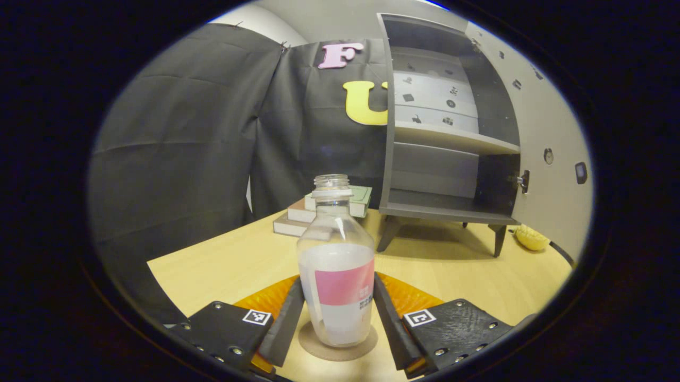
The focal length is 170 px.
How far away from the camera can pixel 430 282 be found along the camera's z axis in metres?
0.265

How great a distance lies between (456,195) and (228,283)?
766 millimetres

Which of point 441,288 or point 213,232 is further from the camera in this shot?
point 213,232

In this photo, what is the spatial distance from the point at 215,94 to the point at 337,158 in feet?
2.615

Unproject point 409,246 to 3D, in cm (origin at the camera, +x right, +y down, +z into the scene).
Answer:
(19.5, 17.2, 42.1)

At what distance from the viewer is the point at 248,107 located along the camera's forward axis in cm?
80.3

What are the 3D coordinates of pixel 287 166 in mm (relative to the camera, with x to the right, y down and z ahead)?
(-297, -173, 940)

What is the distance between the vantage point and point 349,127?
0.793 meters

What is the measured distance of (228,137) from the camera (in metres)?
0.727

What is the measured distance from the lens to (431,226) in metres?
0.551

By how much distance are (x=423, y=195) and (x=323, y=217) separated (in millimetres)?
504

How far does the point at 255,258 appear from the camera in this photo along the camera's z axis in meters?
0.341

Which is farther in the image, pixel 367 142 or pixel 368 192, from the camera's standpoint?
pixel 367 142

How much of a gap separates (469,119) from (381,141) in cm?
44.1

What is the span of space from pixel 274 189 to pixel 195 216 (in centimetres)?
51.1

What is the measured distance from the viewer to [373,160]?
77.4 centimetres

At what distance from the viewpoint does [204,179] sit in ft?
2.088

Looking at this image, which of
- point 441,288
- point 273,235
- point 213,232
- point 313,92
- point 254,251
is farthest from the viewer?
point 313,92

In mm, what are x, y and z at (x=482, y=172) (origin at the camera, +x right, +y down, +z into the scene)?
(537, -85, 465)

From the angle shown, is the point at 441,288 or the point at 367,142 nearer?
the point at 441,288

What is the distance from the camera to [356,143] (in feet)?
2.601

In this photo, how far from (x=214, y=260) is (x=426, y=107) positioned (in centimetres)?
90.9

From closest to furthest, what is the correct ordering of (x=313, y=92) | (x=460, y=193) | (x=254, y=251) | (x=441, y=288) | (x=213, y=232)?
(x=441, y=288) → (x=254, y=251) → (x=460, y=193) → (x=213, y=232) → (x=313, y=92)
